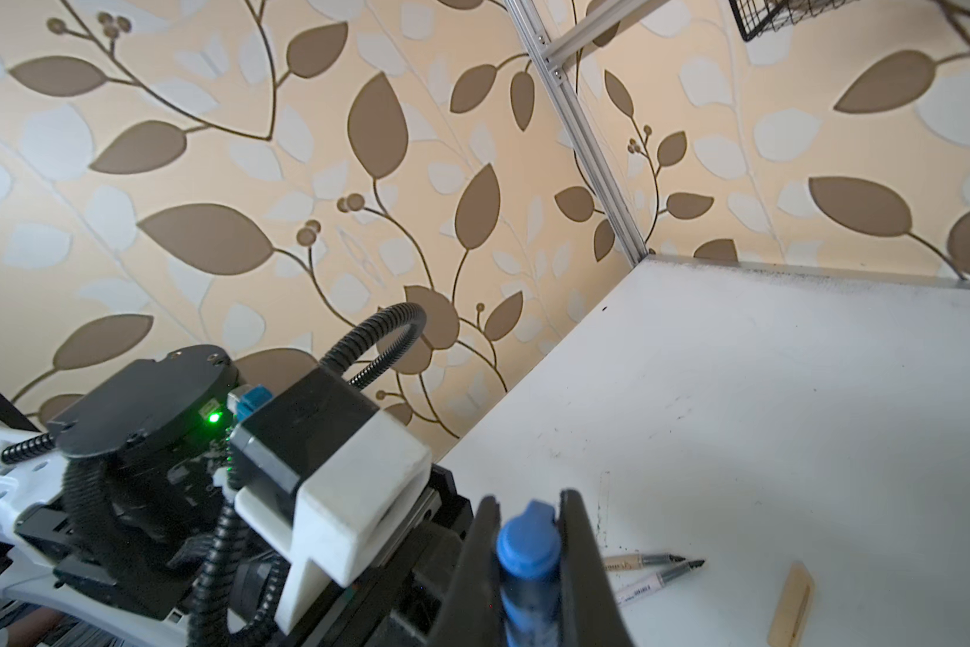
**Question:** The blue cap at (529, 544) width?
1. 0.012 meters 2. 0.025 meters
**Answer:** 1.

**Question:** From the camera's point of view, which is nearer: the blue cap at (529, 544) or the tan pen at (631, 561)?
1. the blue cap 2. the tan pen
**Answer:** 1.

